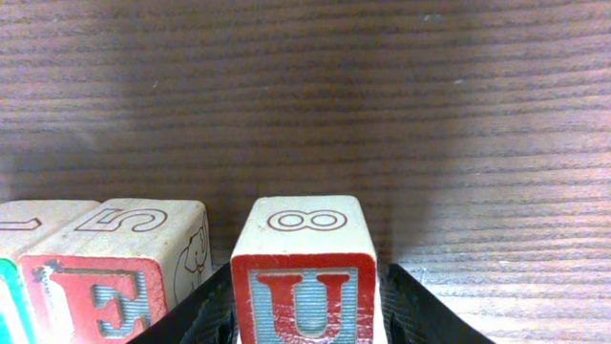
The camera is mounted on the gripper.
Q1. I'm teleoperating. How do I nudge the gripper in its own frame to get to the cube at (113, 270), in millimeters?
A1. You'd move 40 millimeters left, 26 millimeters up and 22 millimeters back.

